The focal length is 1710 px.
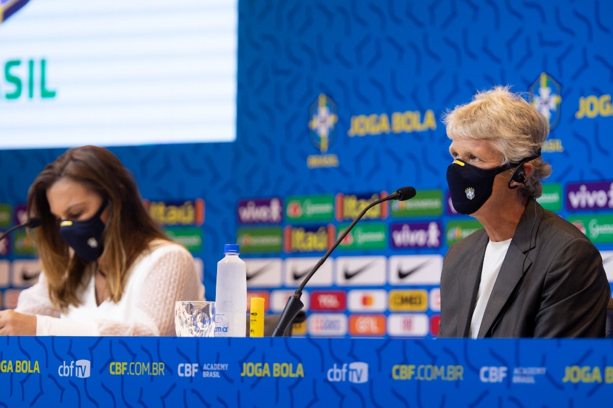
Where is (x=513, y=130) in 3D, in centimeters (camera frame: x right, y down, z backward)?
(60, -21, -495)

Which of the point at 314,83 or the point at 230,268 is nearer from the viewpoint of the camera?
the point at 230,268

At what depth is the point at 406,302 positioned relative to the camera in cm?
904

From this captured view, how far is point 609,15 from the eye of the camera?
8.51m

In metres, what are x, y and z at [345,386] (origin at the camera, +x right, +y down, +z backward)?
(0.07, 0.35, -3.26)

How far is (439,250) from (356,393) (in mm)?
5763

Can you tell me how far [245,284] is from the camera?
4544 mm

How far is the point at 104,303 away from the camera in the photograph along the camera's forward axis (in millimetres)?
5924

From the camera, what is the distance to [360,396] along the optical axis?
323cm

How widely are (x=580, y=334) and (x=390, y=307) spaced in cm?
472

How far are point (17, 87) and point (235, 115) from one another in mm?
1458

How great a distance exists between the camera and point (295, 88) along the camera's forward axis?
31.7 feet

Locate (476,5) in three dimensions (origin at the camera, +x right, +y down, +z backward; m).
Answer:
(0.90, -1.05, -9.05)

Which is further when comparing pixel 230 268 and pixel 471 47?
pixel 471 47

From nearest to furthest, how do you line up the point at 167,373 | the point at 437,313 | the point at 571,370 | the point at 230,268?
the point at 571,370 → the point at 167,373 → the point at 230,268 → the point at 437,313

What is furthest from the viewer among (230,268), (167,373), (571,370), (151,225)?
(151,225)

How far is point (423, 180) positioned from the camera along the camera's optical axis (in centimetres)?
911

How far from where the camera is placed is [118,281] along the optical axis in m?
5.82

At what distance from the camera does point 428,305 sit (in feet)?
29.4

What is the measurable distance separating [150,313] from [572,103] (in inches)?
144

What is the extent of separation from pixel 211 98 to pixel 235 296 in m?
5.39

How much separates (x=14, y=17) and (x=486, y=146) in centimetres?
599

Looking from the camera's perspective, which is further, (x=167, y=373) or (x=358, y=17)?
(x=358, y=17)
